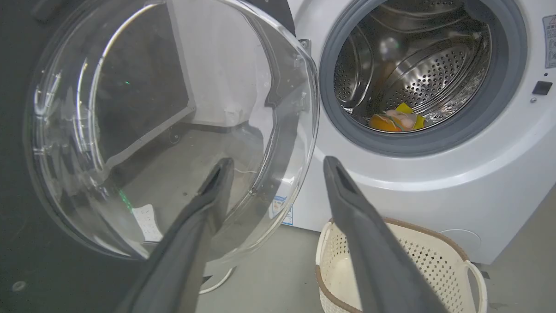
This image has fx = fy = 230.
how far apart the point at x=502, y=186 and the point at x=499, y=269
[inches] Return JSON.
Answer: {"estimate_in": 12.5}
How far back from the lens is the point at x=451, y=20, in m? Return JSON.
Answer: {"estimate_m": 0.565}
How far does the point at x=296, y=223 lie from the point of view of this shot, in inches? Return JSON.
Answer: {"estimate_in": 27.1}
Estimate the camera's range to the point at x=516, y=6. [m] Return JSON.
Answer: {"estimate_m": 0.300}
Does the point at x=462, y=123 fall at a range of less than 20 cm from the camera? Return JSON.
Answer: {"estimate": false}
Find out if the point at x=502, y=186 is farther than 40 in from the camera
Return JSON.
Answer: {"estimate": false}
